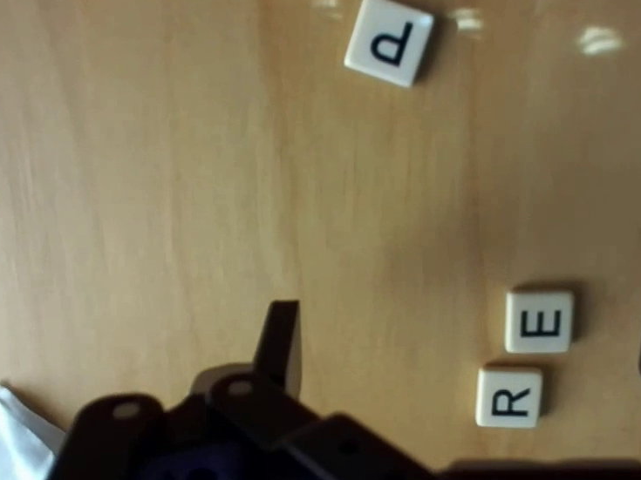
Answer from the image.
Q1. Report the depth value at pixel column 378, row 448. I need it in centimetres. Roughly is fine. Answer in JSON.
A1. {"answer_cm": 9}

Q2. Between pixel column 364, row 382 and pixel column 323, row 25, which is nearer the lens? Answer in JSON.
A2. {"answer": "pixel column 323, row 25"}

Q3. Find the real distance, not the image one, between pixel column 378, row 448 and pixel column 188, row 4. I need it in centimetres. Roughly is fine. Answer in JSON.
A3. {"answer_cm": 13}

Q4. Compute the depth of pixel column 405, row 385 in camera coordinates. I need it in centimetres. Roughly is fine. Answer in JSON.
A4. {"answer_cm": 19}

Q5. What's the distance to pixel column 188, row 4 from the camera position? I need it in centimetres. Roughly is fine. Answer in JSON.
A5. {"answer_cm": 17}

